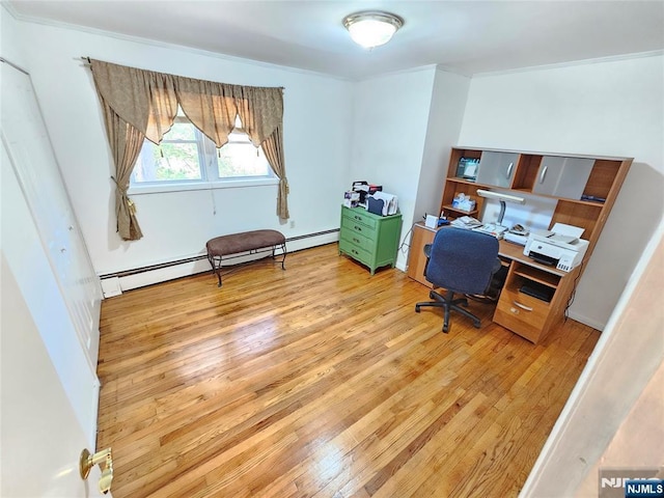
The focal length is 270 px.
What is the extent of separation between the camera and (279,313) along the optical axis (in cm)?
269

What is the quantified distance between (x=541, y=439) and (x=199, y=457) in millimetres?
1973

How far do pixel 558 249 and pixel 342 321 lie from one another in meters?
1.88

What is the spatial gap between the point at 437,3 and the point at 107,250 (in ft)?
11.2

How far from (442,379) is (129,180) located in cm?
330

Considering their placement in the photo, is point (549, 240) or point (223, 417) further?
point (549, 240)

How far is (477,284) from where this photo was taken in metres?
2.32

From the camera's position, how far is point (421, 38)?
210 cm

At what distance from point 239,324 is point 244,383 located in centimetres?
68

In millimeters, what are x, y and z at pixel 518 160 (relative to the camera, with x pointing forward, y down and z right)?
(2617, -847, 1779)

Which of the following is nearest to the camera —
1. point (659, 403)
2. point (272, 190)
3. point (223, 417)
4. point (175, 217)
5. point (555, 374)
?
point (659, 403)

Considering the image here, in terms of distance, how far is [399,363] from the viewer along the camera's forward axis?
2.15 meters

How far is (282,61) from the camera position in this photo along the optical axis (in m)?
2.99

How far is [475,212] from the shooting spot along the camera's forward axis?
325 cm

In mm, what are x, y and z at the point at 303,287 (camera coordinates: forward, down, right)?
(3156, 448, -329)

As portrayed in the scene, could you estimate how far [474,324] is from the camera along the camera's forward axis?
2.59 m

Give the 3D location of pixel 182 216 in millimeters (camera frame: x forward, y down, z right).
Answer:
(3061, -365, -1675)

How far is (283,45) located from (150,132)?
1.50 meters

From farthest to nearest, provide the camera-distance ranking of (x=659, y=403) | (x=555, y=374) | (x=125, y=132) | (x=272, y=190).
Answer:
(x=272, y=190) → (x=125, y=132) → (x=555, y=374) → (x=659, y=403)

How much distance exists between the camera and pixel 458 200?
3.27 meters

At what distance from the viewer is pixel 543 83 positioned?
260 cm

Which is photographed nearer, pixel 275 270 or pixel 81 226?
pixel 81 226
